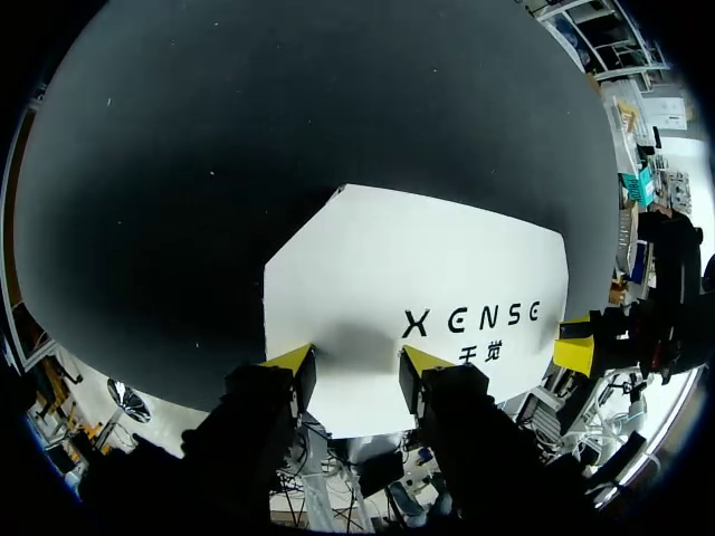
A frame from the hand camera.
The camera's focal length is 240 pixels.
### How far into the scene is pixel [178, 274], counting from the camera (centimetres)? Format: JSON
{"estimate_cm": 12.0}

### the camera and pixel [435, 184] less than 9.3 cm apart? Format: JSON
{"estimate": false}

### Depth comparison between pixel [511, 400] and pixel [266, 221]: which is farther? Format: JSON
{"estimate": "pixel [511, 400]"}

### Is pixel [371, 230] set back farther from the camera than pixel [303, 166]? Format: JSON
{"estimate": false}

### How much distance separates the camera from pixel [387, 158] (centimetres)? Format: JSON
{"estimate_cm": 14.1}

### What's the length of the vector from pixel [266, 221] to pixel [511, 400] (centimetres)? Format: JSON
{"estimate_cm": 185.1}

